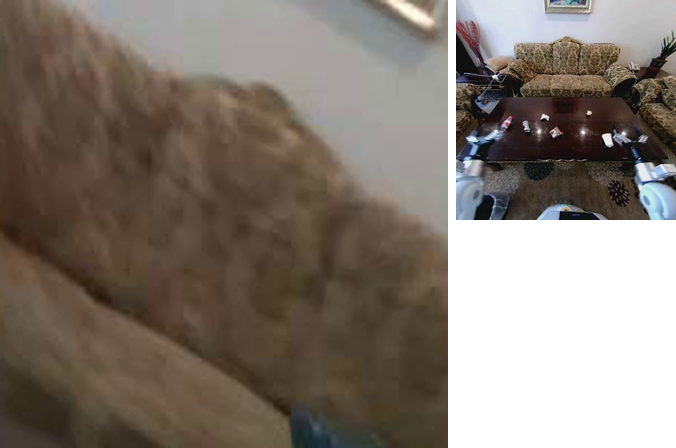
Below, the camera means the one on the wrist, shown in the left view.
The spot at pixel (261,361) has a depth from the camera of 2.02 m.
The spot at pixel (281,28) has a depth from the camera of 2.29 m.
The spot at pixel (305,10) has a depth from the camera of 2.30 m.
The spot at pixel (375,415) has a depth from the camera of 2.06 m.
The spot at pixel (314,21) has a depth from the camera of 2.31 m.
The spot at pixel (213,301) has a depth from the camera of 2.00 m.
